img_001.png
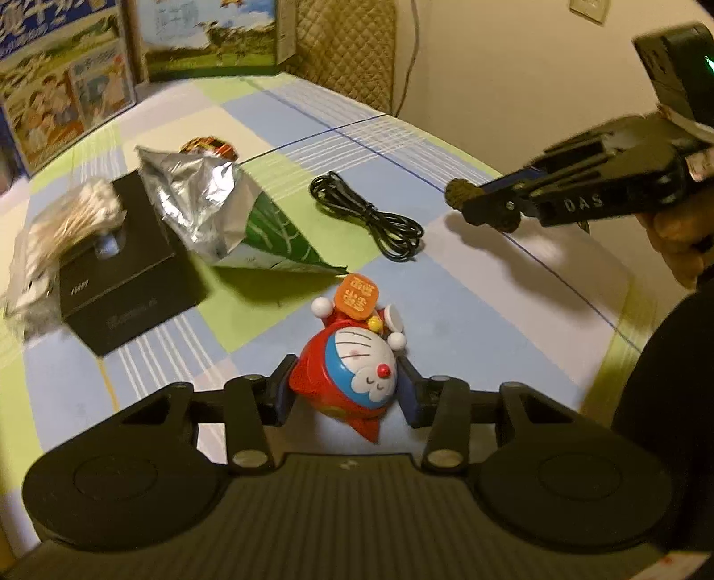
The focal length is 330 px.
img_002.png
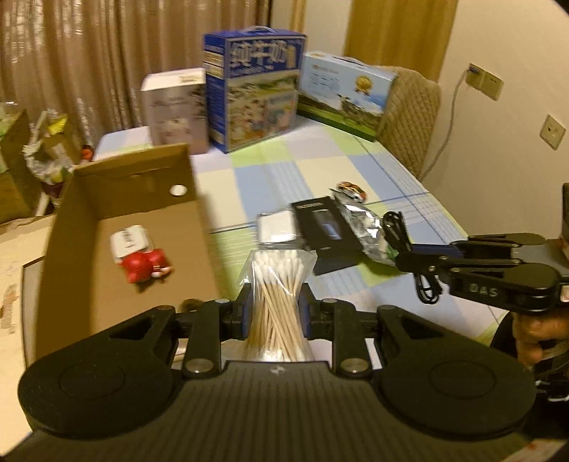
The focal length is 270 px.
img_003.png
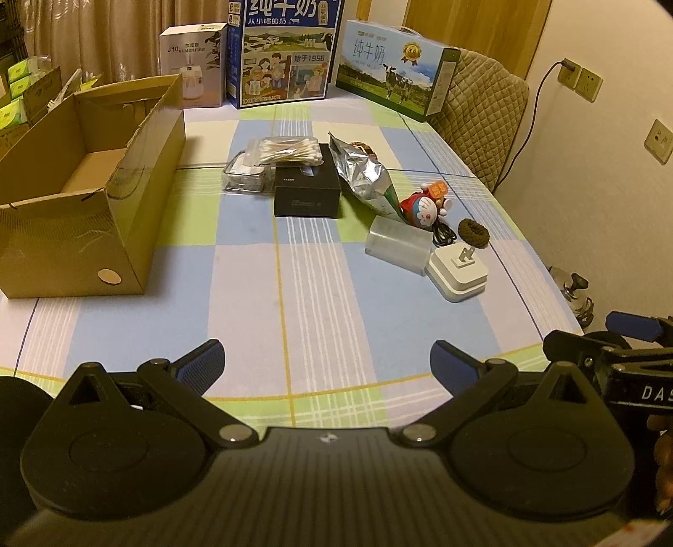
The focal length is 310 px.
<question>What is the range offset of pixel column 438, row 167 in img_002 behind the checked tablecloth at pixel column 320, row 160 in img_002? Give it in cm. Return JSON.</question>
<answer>{"estimate_cm": 39.2}</answer>
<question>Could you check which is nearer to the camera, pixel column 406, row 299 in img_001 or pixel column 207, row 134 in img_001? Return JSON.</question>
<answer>{"estimate": "pixel column 406, row 299 in img_001"}</answer>
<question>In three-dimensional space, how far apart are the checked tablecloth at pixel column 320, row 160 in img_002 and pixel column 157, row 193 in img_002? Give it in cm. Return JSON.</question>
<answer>{"estimate_cm": 38.3}</answer>
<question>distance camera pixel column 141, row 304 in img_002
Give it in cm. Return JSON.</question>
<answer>{"estimate_cm": 33.8}</answer>
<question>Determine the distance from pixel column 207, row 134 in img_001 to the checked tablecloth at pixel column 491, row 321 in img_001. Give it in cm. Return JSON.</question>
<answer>{"estimate_cm": 35.0}</answer>
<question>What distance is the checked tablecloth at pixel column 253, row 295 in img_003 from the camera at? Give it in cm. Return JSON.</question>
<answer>{"estimate_cm": 30.3}</answer>
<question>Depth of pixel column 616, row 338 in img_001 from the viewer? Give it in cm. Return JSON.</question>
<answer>{"estimate_cm": 19.4}</answer>
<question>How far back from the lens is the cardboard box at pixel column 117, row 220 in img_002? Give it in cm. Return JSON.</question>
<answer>{"estimate_cm": 43.6}</answer>
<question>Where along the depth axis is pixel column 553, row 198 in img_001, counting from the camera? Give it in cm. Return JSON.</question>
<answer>{"estimate_cm": 14.0}</answer>
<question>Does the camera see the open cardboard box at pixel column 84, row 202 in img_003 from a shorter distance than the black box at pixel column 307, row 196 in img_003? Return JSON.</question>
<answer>{"estimate": true}</answer>
